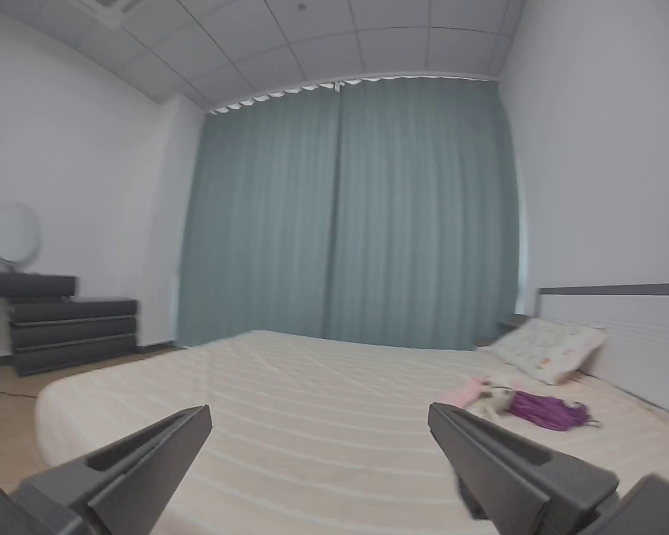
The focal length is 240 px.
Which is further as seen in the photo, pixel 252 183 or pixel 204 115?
pixel 204 115

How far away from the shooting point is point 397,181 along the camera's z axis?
2.006 metres

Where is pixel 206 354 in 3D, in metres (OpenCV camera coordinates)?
(-0.598, 0.400, 0.981)

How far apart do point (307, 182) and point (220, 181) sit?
1011 mm

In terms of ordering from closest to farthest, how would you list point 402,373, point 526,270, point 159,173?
point 402,373 → point 526,270 → point 159,173

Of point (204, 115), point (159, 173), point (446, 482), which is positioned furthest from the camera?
point (204, 115)

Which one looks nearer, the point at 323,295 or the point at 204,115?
the point at 323,295

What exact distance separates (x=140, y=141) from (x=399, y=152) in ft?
9.070

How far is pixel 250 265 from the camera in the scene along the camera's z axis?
2191 mm

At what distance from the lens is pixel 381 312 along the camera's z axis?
1.919 metres

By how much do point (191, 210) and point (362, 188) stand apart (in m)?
1.871

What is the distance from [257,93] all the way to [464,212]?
2539 mm

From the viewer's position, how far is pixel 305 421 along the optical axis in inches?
21.79

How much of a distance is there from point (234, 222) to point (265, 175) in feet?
1.854

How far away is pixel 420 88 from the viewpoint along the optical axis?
205.5cm

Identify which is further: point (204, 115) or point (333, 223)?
point (204, 115)

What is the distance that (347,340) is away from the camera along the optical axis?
6.378ft

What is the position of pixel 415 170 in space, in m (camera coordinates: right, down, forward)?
(0.699, -0.846, 1.988)

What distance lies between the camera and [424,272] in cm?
188.6

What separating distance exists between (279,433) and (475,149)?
2466mm

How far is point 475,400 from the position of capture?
58.2cm

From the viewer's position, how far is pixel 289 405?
0.633m

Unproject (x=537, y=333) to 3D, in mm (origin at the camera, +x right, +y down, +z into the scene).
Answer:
(1204, 353, 1137)
